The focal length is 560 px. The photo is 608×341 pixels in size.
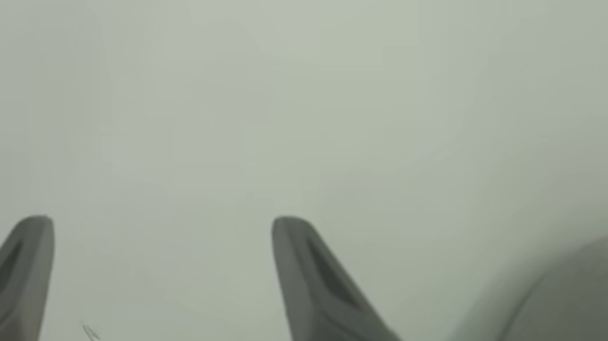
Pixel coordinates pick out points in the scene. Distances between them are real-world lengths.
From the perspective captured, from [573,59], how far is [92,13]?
503 millimetres

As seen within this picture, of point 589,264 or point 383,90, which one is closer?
point 383,90

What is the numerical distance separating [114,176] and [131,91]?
3.50 inches

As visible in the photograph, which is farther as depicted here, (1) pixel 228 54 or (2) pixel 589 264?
(2) pixel 589 264

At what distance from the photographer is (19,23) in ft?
1.432

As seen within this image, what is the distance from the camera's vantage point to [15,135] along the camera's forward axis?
47.3 centimetres

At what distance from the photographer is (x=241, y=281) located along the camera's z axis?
64.0 cm

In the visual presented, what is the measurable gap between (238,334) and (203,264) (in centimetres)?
11.5

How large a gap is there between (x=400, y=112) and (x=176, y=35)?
0.828ft

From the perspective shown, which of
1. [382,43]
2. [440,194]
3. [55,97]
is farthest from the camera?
[440,194]

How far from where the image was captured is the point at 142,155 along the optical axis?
53.1cm

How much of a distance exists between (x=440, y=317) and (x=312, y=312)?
2.347 ft

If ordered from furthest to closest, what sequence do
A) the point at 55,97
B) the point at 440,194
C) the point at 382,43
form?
the point at 440,194 > the point at 382,43 > the point at 55,97

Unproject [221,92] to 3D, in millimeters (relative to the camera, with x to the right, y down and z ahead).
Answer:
(-78, -75, 533)

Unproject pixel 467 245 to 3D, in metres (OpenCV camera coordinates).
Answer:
(0.191, 0.090, 0.733)

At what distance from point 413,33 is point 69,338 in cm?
48.6

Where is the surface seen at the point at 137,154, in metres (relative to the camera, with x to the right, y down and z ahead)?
(-0.160, -0.015, 0.528)

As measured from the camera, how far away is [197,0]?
0.488m

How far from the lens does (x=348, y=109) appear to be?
1.941ft

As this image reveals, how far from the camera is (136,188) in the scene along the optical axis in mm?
543

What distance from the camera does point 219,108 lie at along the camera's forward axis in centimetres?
54.0

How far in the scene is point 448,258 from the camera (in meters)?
0.731

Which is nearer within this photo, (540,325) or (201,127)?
(201,127)
